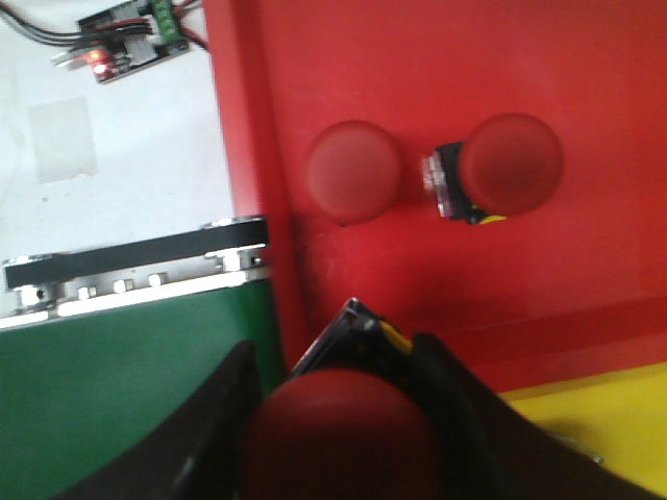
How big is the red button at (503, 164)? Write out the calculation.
Real span ≈ 3.6 cm
Edges: (460, 164), (562, 164)
Apparent span = 562 − 460 = 102 px
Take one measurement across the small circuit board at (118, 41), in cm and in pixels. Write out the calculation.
Real span ≈ 6.8 cm
Edges: (57, 65), (177, 18)
Apparent span = √((177 − 57)² + (65 − 18)²) = 129 px
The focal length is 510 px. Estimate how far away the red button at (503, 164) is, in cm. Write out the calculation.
Distance = focal length × real span / apparent span = 510 × 3.6 / 102 = 18.0 cm
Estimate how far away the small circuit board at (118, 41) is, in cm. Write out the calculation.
Distance = focal length × real span / apparent span = 510 × 6.8 / 129 = 26.9 cm
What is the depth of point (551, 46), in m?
0.263
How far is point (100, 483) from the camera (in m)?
0.065
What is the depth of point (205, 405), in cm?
8.5
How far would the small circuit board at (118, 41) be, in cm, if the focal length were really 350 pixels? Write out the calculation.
Distance = focal length × real span / apparent span = 350 × 6.8 / 129 = 18.4 cm
